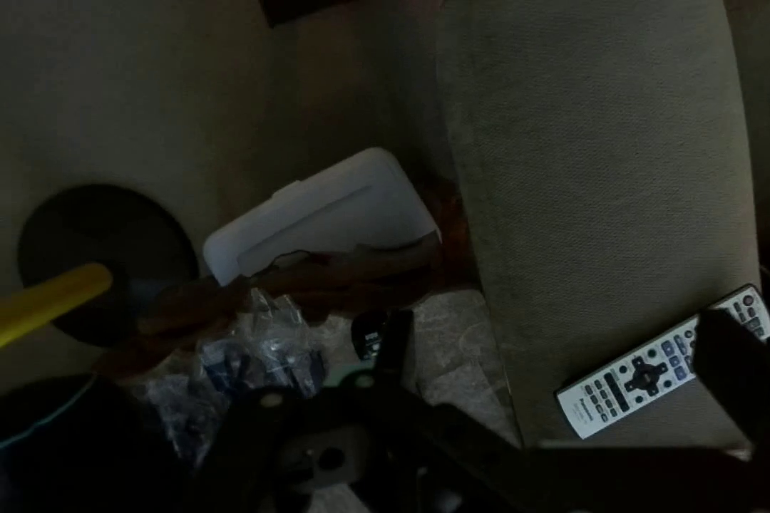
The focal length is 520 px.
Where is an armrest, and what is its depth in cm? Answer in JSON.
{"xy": [606, 178], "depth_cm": 42.5}
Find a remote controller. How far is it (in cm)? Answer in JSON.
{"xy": [634, 377], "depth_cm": 46.0}
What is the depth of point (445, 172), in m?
1.099
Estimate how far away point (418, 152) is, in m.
1.087
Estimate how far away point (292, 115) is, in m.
1.057
